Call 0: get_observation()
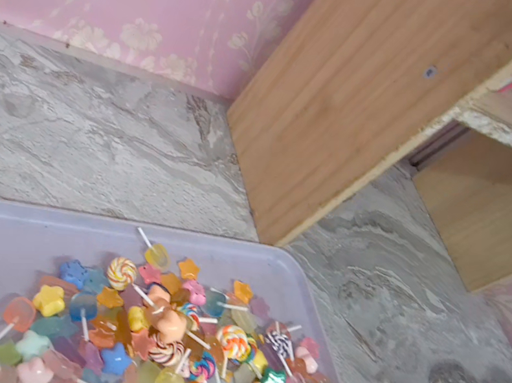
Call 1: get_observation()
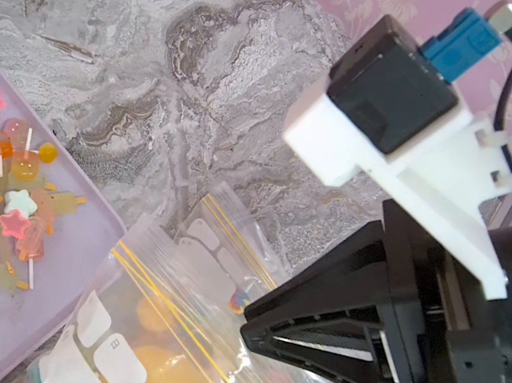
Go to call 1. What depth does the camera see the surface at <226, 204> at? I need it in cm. About 39.3 cm from the camera.
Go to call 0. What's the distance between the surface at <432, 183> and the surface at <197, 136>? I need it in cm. Around 43.9 cm.
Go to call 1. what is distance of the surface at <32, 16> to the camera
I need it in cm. Roughly 37.3 cm.
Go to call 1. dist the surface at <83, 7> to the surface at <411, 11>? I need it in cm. approx 40.2 cm
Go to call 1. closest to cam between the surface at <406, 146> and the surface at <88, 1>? The surface at <406, 146>, it seems.
